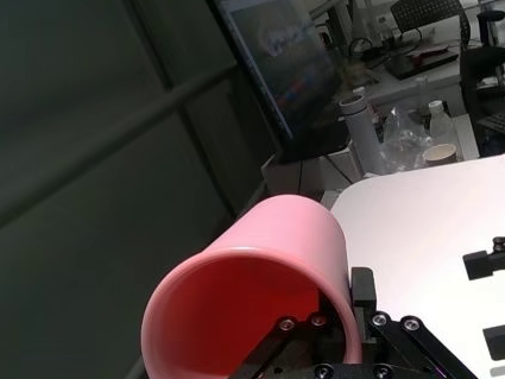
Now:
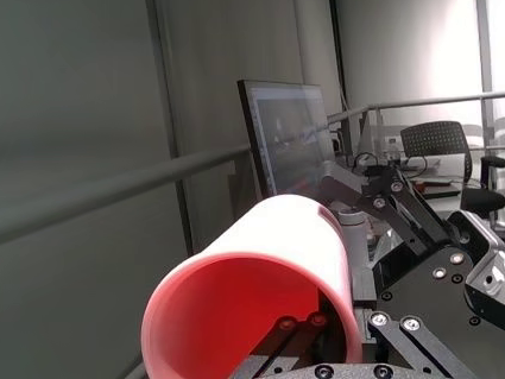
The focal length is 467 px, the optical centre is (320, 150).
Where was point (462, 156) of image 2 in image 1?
[457, 18]
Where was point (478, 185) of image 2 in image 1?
[478, 44]
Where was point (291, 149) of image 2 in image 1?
[279, 53]
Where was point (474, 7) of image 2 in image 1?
out of view
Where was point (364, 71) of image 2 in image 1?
out of view
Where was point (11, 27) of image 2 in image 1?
out of view
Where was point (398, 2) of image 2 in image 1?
out of view
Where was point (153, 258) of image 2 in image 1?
[178, 188]
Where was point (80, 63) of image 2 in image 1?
[45, 19]
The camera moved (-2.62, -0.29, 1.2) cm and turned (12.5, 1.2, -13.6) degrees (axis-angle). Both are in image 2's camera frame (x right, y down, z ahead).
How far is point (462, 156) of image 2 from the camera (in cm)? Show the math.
Same point in image 1: (457, 18)
Lens distortion: small
Corrected for the turn = (457, 18) rotated by (-12.5, -1.2, 13.6) degrees = (457, 156)
Parallax in x = 457 − 462 = -5 px, too small to triangulate
Depth by eye ≈ 291.9 cm
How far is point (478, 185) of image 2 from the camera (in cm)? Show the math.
Same point in image 1: (478, 44)
Lens distortion: small
Corrected for the turn = (478, 44) rotated by (-12.5, -1.2, 13.6) degrees = (473, 185)
Parallax in x = 473 − 478 = -5 px, too small to triangulate
Depth by eye ≈ 304.1 cm
